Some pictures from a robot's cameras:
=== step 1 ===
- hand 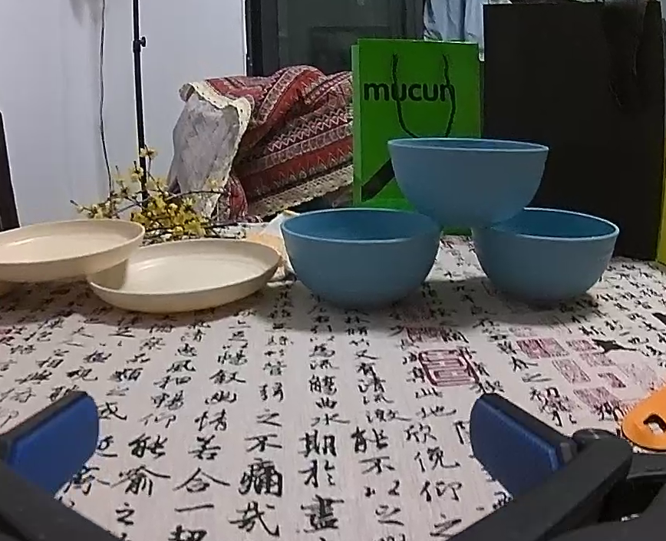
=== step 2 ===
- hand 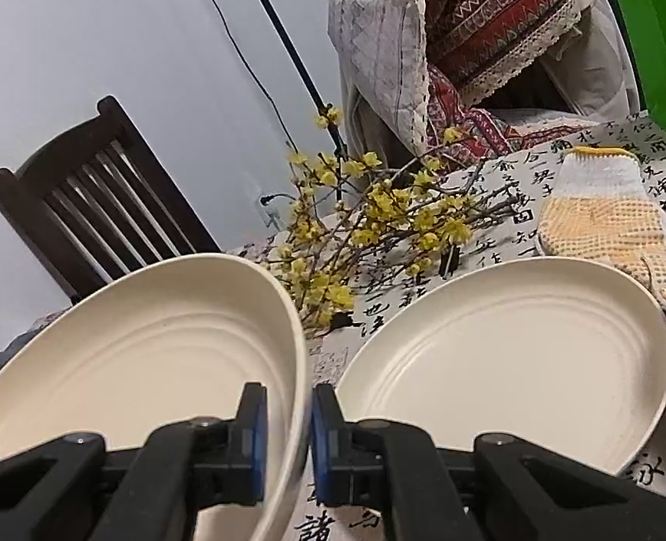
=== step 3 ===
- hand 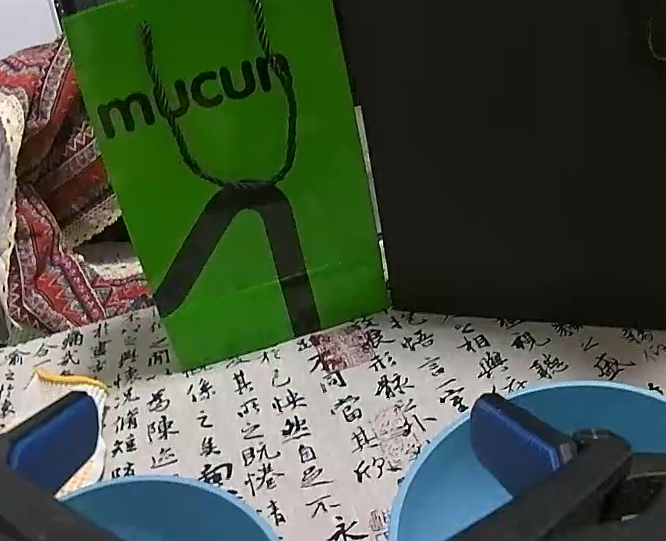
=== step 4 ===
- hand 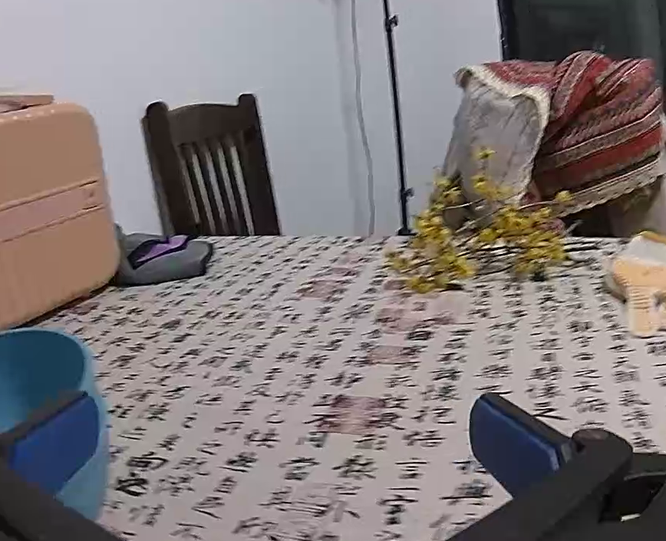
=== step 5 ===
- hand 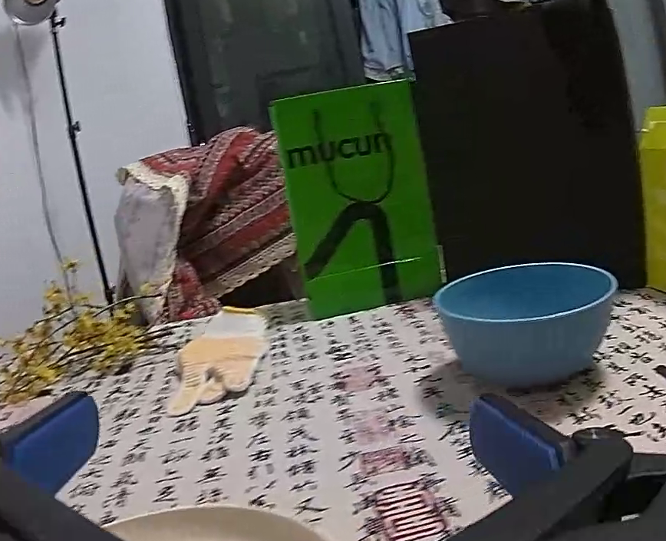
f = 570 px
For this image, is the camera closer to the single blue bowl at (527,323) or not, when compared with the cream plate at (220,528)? No.
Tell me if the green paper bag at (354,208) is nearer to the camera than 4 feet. Yes.
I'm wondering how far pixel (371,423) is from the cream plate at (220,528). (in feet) 0.6 feet.
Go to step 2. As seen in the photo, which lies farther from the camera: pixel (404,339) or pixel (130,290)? Pixel (404,339).
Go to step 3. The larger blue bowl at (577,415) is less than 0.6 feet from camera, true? No.
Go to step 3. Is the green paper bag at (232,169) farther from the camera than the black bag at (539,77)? Yes.
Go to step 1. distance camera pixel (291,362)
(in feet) 1.4 feet.
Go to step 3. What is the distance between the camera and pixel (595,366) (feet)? 1.2 feet.
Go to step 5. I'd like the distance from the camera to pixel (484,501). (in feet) 1.0 feet.
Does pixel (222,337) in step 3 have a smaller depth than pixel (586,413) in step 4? No.
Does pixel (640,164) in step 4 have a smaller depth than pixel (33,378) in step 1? No.
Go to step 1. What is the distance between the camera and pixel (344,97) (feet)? 4.5 feet.
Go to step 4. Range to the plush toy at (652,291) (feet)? 1.7 feet.
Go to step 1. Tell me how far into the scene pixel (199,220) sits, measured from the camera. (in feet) 2.5 feet.
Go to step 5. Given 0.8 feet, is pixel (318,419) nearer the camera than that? No.
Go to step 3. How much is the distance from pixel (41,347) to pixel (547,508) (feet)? 1.8 feet.
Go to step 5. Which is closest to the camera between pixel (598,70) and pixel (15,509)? Pixel (15,509).
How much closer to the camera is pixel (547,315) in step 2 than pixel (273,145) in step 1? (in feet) 3.2 feet.
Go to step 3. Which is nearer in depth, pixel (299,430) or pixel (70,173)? Pixel (299,430).
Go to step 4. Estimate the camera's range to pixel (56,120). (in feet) 2.0 feet.
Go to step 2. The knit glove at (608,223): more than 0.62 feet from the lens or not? Yes.
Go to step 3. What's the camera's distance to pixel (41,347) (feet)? 1.7 feet.
